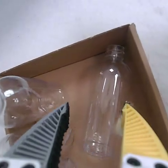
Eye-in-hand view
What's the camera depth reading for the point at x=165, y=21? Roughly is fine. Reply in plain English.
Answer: That's 18 cm.
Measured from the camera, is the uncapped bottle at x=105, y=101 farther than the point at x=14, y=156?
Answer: yes
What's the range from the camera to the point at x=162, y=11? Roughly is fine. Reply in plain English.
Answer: 18 cm from the camera.
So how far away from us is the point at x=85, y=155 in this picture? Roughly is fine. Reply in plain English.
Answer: Depth: 19 cm.
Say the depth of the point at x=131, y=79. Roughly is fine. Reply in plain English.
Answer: Approximately 19 cm.
